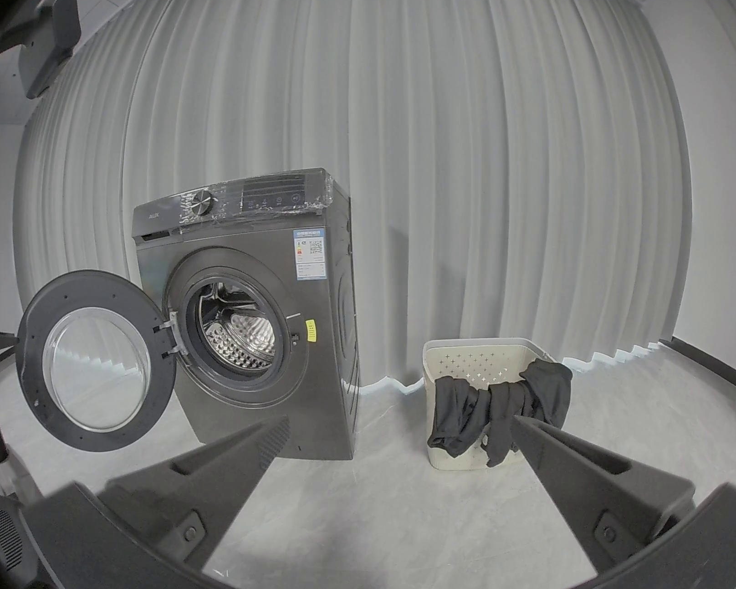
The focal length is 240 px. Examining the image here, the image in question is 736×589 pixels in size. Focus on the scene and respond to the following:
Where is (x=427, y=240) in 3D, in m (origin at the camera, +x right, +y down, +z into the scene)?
(0.239, -0.220, 0.932)

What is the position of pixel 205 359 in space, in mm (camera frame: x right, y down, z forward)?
(-490, 189, 626)

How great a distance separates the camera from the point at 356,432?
0.818 m

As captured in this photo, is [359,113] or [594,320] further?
[594,320]

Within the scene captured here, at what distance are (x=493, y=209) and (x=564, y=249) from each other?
0.416m

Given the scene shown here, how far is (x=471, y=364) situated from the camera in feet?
2.468

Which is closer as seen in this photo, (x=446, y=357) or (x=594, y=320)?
(x=446, y=357)

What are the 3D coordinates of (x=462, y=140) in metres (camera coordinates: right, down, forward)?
(0.350, -0.598, 0.774)

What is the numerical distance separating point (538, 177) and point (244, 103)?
135.2 centimetres

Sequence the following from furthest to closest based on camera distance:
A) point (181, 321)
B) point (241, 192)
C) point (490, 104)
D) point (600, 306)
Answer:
point (600, 306)
point (490, 104)
point (181, 321)
point (241, 192)

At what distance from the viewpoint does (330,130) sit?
854 mm

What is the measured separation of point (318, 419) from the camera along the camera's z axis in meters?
0.627

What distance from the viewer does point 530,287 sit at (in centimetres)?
92.8

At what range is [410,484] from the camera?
0.583 metres

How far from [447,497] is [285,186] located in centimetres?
90.4

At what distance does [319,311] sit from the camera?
546 mm

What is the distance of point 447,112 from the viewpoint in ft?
2.533

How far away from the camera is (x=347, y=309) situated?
2.503 ft

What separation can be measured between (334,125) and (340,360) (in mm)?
895

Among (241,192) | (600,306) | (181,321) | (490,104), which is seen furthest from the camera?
(600,306)

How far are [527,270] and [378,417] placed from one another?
2.995ft

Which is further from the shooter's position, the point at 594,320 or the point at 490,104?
the point at 594,320

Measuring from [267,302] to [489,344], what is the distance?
69.4 cm
